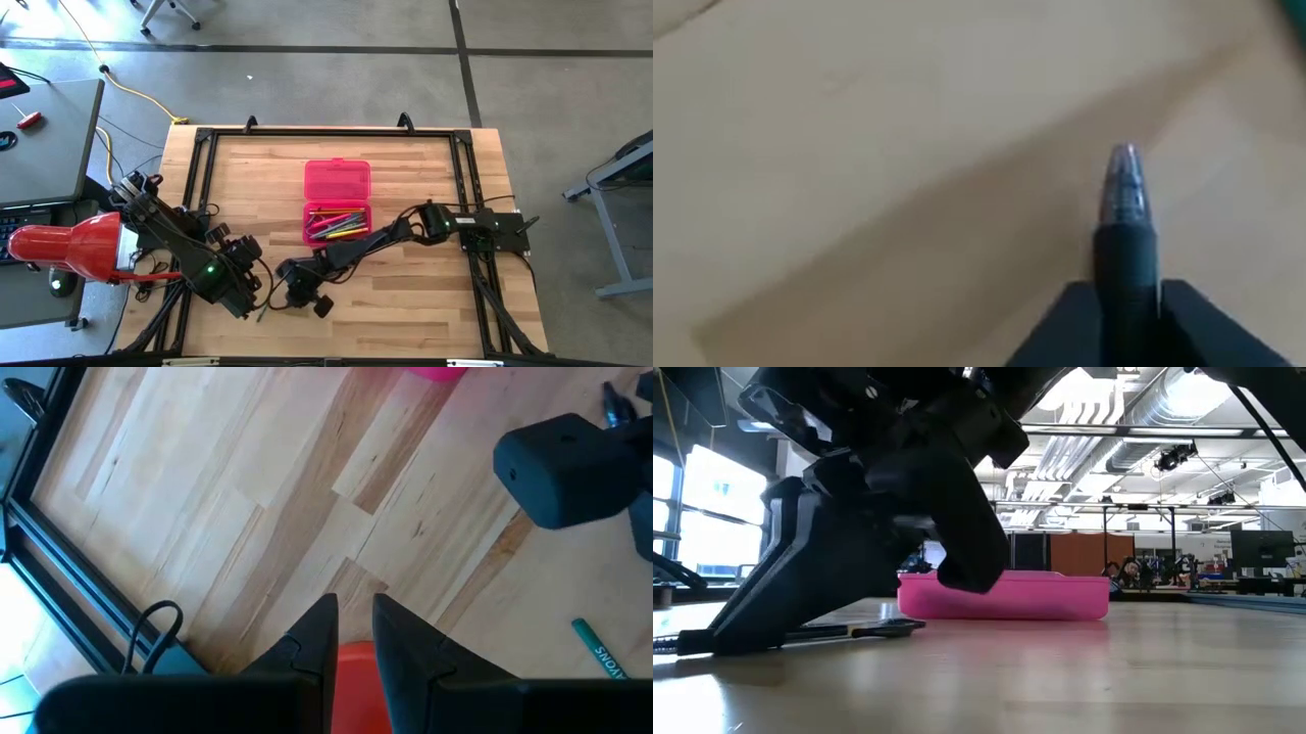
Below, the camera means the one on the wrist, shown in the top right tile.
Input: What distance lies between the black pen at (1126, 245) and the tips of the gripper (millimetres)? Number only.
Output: 26
